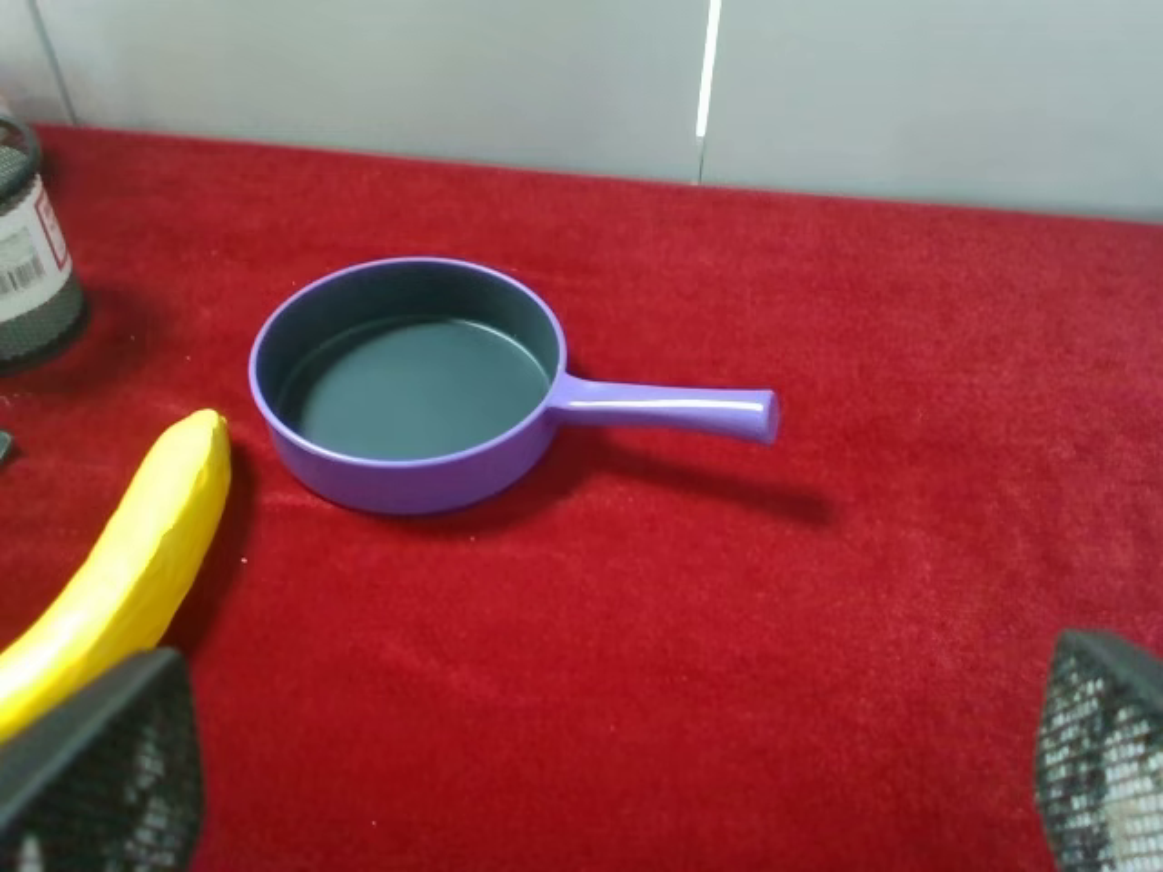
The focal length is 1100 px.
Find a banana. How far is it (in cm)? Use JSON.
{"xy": [115, 607], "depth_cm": 41.4}
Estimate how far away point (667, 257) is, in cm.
63.8
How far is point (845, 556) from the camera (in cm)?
48.5
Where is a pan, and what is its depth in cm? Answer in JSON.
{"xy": [413, 386], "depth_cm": 54.8}
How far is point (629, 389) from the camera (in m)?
0.493
